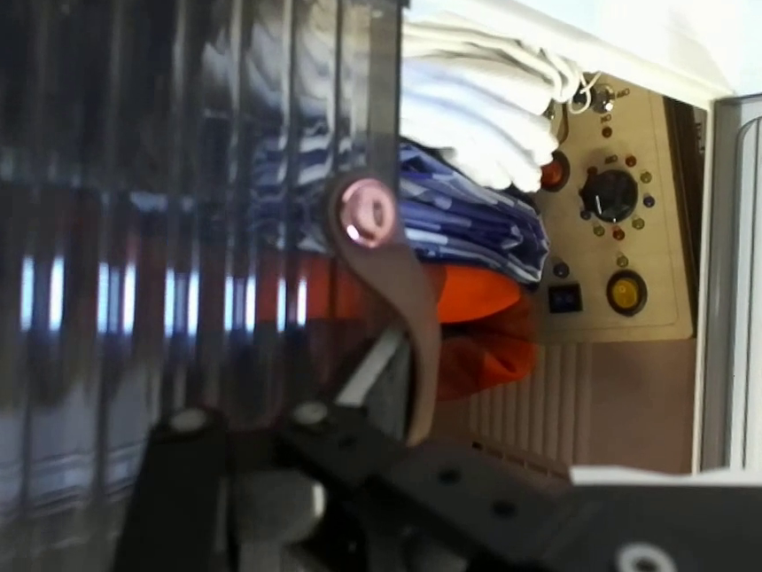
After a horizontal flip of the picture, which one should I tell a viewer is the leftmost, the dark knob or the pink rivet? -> the dark knob
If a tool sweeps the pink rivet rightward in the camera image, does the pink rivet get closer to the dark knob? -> yes
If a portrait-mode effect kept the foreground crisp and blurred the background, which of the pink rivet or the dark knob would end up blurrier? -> the dark knob
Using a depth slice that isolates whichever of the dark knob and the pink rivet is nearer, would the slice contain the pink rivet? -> yes
